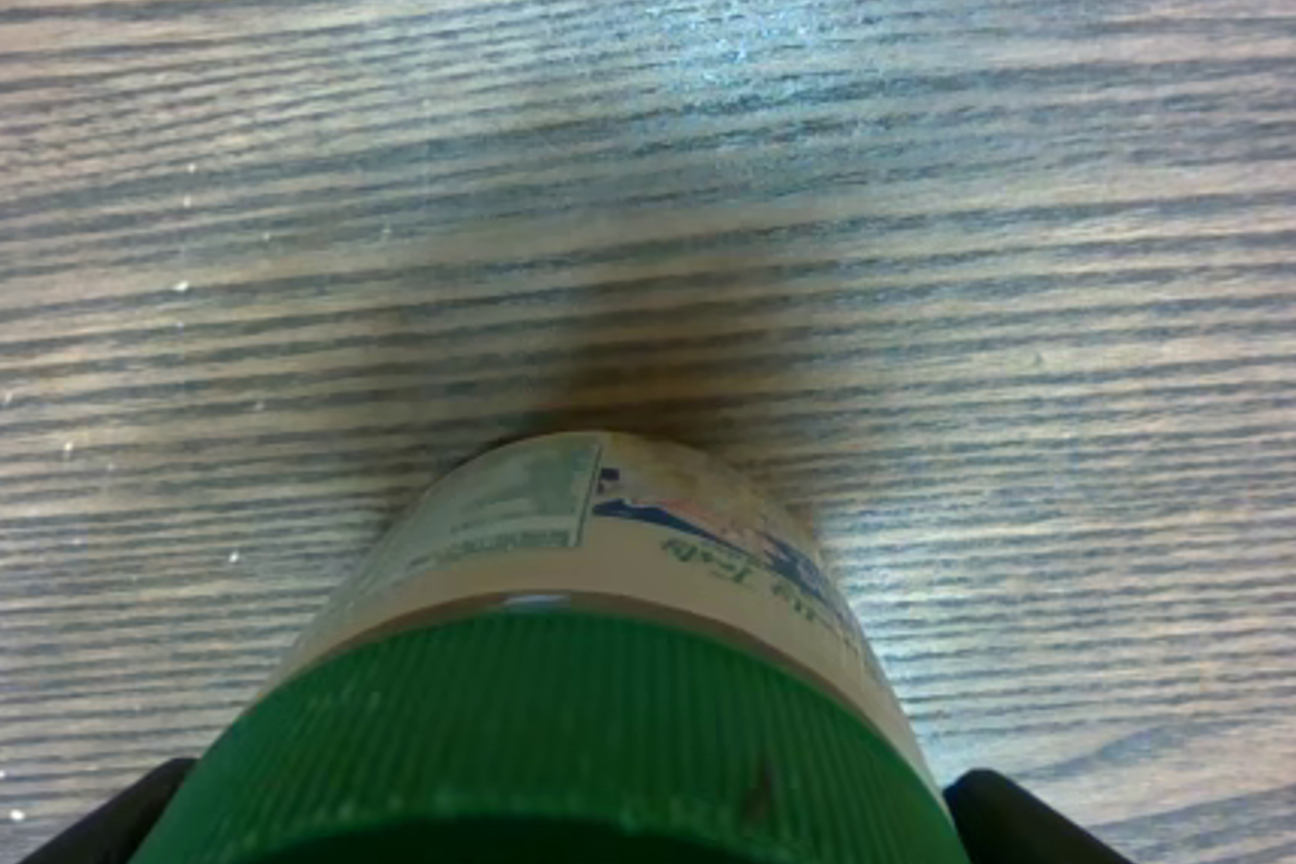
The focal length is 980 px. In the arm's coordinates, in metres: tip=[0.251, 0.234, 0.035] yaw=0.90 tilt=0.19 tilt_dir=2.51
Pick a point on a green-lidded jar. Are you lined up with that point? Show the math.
Green-lidded jar: at (563, 793)
Going straight down, the gripper lands at: (613, 634)
Gap right in the picture ≈ -0.002 m
Gap up in the picture ≈ 0.025 m (measured in the arm's xy plane; from this camera angle, the point appears below the landing spot)
Picture right, in the arm's axes = (cos(yaw), sin(yaw)) = (cos(0.90), sin(0.90)) = (0.622, 0.783)
Picture up, in the arm's axes = (-sin(yaw), cos(yaw)) = (-0.783, 0.622)
Move = gap right × picture right + gap up × picture up = -0.002 × (0.622, 0.783) + 0.025 × (-0.783, 0.622) = (-0.021, 0.014) m
Goal = tip + move = (0.251, 0.234) + (-0.021, 0.014) = (0.230, 0.248) m
Distance to move = √((-0.021)² + 0.014²) = 0.025 m
Lined up (within 0.02 m)? 0.025 ≥ 0.02, so no
